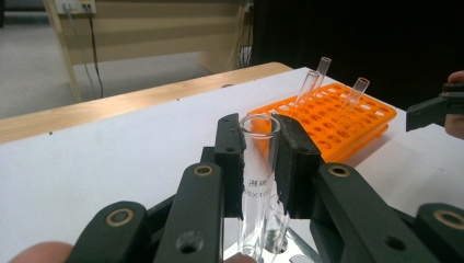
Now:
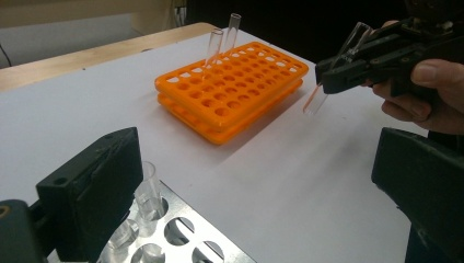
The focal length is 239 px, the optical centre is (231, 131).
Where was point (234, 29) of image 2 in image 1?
[323, 71]
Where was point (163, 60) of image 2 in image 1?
[244, 96]
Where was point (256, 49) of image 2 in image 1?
[338, 91]
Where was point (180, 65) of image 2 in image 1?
[260, 101]
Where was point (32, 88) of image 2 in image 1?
[139, 113]
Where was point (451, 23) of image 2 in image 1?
out of view
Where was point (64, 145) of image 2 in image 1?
[165, 166]
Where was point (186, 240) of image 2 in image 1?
out of view
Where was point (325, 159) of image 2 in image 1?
hidden
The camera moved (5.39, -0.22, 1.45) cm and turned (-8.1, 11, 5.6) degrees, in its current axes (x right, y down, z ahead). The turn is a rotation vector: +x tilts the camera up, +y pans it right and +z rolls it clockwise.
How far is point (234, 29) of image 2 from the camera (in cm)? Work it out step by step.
Same point in image 1: (323, 71)
Lens distortion: small
Without the rotation = (323, 71) rotated by (8.1, -11, -5.6) degrees = (269, 31)
Disparity in x = 269 - 234 = 35 px
Pixels from centre = 269 - 231 = 38 px
Depth = (focal length × move right - pixels from centre × move ahead) / disparity = (239 × 5.39 - 38 × 1.45) / 35 = (1288.21 - 55.1) / 35 = 1233.11 / 35 = 35.2 cm
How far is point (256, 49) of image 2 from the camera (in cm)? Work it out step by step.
Same point in image 1: (338, 91)
Lens distortion: small
Without the rotation = (338, 91) rotated by (8.1, -11, -5.6) degrees = (284, 51)
Disparity in x = 284 - 256 = 28 px
Pixels from centre = 284 - 231 = 53 px
Depth = (focal length × move right - pixels from centre × move ahead) / disparity = (239 × 5.39 - 53 × 1.45) / 28 = (1288.21 - 76.85) / 28 = 1211.36 / 28 = 43.3 cm
